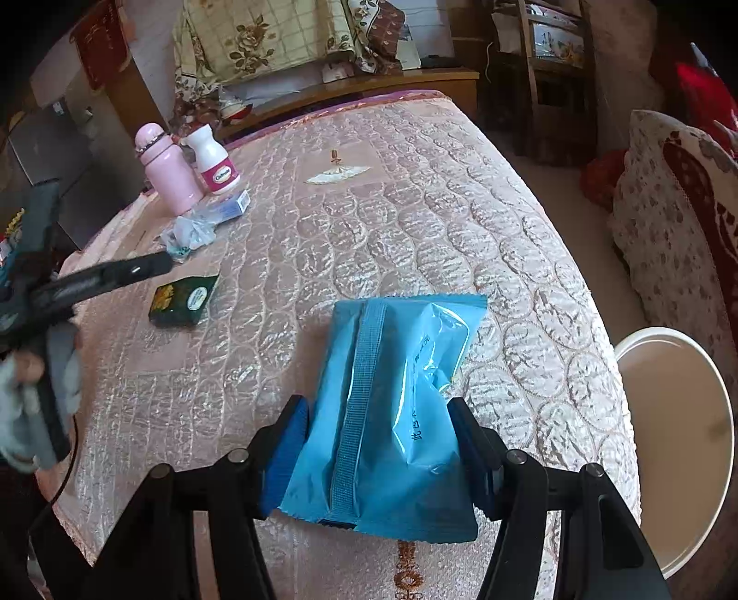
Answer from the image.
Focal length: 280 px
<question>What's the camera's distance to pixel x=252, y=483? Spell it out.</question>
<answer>Seven centimetres.</answer>
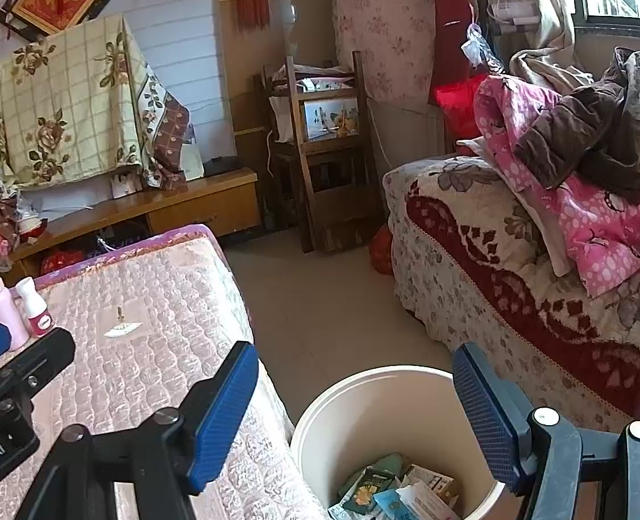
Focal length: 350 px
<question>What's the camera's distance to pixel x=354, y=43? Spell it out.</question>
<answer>One hundred forty-nine centimetres.</answer>
